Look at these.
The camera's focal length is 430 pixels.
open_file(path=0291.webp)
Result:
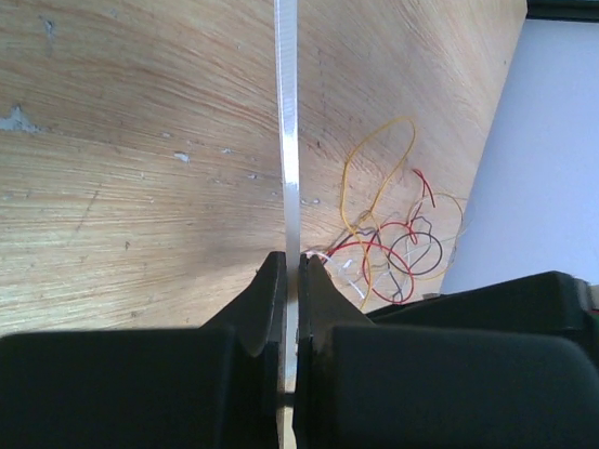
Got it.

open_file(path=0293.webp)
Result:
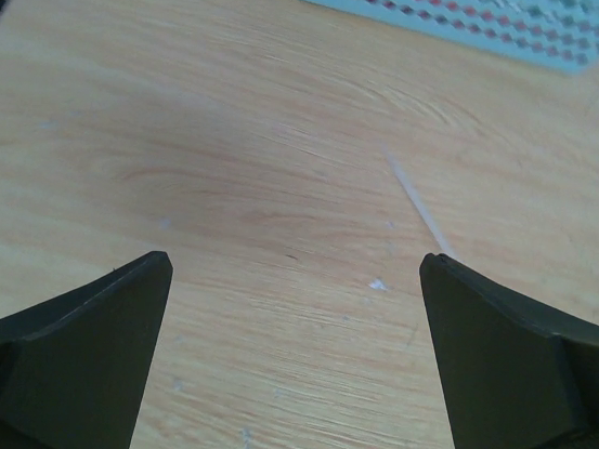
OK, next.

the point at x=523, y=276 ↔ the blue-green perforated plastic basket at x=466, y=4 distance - 8.1 in
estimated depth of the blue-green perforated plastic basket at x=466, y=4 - 12.4 in
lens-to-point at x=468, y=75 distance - 13.9 in
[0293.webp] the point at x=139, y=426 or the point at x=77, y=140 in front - the point at x=139, y=426
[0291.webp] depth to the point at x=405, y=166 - 17.2 in
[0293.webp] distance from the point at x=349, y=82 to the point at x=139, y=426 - 10.5 in
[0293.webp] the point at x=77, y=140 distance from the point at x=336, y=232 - 6.9 in
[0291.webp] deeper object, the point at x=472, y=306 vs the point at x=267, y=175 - the point at x=267, y=175
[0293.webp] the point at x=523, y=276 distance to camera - 12.1 in
